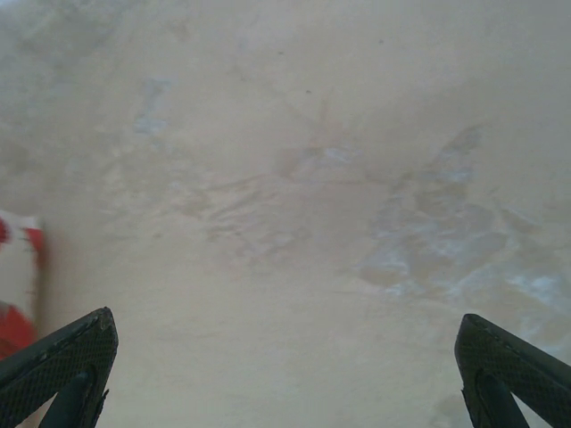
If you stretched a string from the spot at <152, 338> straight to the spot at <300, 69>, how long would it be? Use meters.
Approx. 0.215 metres.
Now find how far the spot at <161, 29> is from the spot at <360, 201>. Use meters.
Approx. 0.249 metres.
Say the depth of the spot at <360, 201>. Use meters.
Approx. 0.217 metres.
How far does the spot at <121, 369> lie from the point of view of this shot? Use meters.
Approx. 0.222 metres.
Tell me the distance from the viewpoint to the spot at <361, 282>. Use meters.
Approx. 0.201 metres.
